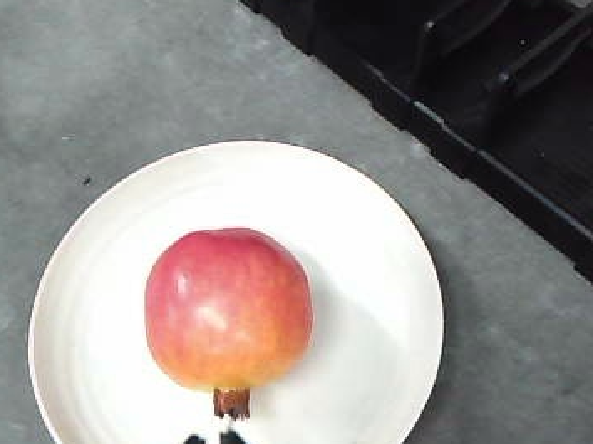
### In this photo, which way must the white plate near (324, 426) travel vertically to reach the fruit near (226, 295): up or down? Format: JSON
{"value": "up"}

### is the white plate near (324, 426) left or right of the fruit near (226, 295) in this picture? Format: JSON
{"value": "right"}

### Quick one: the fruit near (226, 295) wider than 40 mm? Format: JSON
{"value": true}

